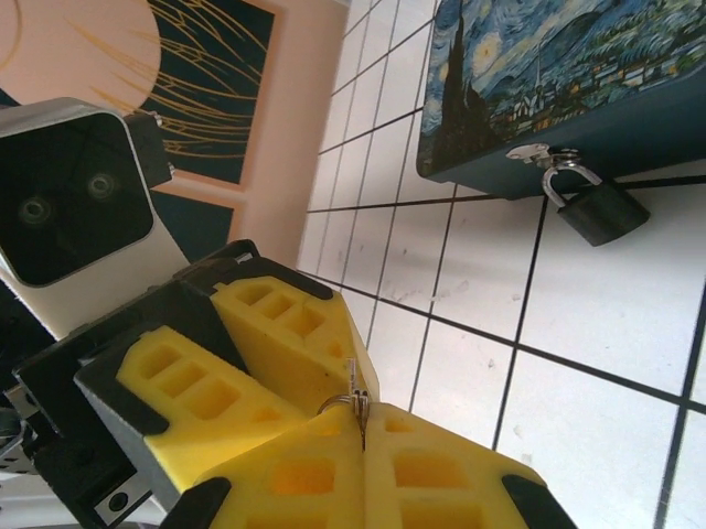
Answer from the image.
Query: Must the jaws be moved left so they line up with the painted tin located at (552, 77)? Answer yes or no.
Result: no
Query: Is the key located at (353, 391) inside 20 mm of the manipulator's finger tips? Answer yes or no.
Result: yes
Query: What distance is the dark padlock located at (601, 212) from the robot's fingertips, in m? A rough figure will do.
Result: Something like 0.18 m.
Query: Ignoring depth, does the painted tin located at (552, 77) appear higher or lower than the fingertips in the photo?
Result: In the photo, the painted tin located at (552, 77) appears higher than the fingertips.
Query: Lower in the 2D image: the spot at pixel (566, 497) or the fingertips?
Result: In the 2D image, the spot at pixel (566, 497) appears lower than the fingertips.
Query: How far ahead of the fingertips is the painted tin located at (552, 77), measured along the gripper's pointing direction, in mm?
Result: Approximately 139 mm.
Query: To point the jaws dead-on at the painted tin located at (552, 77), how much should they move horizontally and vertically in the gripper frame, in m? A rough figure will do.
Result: It's 0.08 m right and 0.06 m up.
